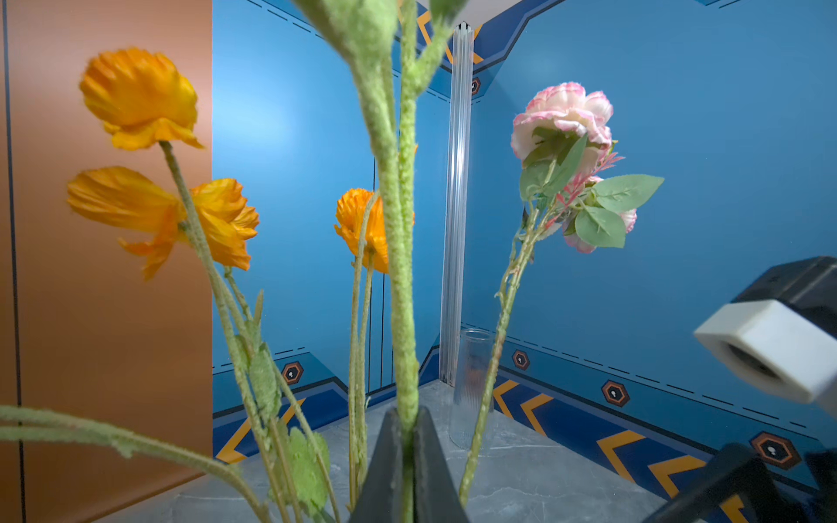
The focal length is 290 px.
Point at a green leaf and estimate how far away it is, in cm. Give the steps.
Position in the image: (623, 193)
Edge pixels: (626, 175), (631, 209)
Size in the image = sqrt((631 - 626)^2 + (209 - 175)^2) = 34 px
Real size: about 2.9 cm
Distance = focal length * real size / size in the image = 290 * 2.9 / 34 = 24.7 cm
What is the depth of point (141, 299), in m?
0.43
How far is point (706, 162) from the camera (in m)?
0.48
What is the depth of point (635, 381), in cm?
55.4
